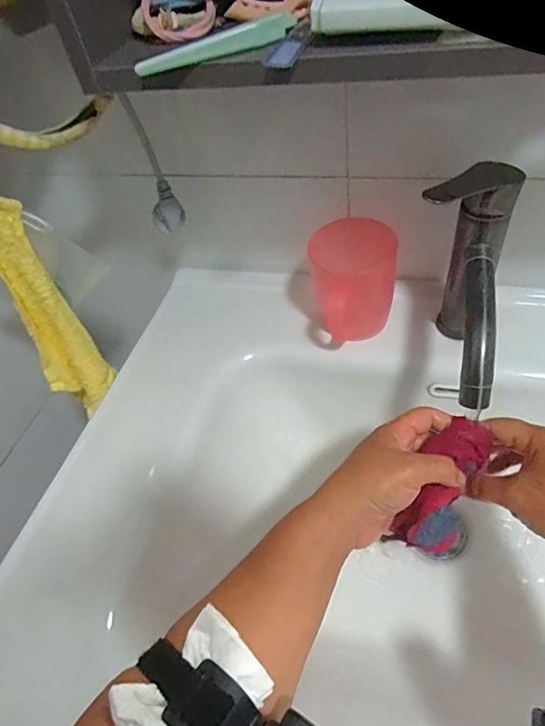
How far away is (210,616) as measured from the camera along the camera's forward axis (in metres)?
0.274

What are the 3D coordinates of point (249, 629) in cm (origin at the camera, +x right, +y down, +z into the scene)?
(-1.4, 16.0, 28.0)

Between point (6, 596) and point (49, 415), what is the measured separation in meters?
0.400

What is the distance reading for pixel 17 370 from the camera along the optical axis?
693 mm

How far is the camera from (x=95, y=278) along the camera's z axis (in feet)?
1.622

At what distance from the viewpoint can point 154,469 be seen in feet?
1.466

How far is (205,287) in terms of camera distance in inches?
23.24

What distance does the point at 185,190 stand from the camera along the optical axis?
52.6 centimetres

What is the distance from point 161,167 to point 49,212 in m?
0.187

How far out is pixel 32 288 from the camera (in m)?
0.436

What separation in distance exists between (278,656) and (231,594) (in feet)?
0.150

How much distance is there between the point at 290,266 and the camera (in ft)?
1.932

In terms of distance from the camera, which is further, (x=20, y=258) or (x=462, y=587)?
(x=462, y=587)

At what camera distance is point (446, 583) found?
0.467m

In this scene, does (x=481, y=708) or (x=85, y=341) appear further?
(x=85, y=341)

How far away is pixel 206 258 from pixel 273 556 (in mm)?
405

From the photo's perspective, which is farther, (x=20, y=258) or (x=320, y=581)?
(x=20, y=258)

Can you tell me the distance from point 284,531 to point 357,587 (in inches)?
7.70

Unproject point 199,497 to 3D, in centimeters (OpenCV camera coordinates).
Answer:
(-6.8, 12.7, 44.2)

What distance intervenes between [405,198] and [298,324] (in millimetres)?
221

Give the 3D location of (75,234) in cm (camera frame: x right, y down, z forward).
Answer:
(-25.6, -16.8, 62.0)

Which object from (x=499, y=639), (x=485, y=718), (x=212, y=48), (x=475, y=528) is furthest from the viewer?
(x=475, y=528)

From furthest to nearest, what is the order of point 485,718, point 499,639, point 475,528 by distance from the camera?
1. point 475,528
2. point 499,639
3. point 485,718
